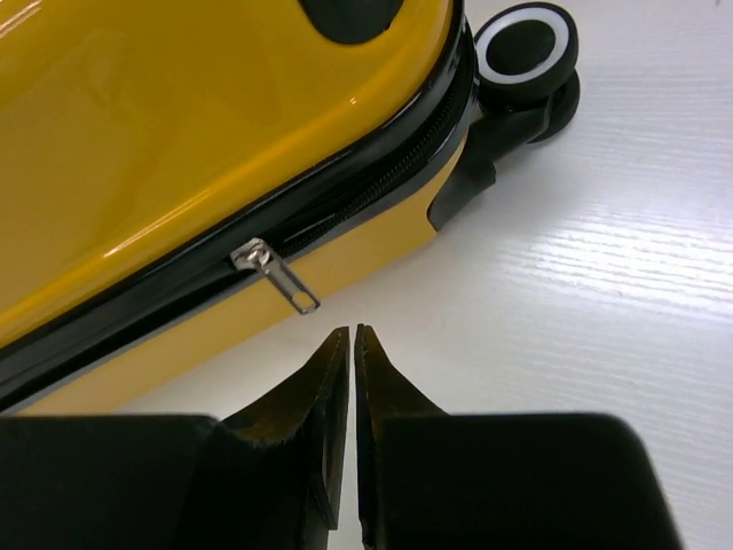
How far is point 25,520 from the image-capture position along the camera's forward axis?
1.16 inches

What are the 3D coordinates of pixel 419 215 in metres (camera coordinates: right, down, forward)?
(0.025, -0.030, 0.222)

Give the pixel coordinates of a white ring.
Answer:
(525, 46)

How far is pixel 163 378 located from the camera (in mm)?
292

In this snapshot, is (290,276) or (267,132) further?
(290,276)

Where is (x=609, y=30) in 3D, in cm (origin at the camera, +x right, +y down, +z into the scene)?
(14.2, -14.6, 26.4)

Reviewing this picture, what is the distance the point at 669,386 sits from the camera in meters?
0.22

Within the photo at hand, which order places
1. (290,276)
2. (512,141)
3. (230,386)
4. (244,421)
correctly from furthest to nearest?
1. (230,386)
2. (512,141)
3. (290,276)
4. (244,421)

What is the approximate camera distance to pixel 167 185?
0.468 feet

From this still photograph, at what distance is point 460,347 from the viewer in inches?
10.04

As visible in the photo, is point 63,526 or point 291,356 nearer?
point 63,526

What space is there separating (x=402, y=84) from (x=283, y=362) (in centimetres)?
20.0

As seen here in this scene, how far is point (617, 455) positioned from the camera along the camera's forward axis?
3.2 centimetres

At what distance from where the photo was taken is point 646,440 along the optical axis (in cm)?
21.8

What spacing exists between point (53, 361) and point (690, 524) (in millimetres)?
291

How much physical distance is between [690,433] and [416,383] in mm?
135

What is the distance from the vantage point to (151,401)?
0.32 m

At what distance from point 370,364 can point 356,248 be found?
120 millimetres
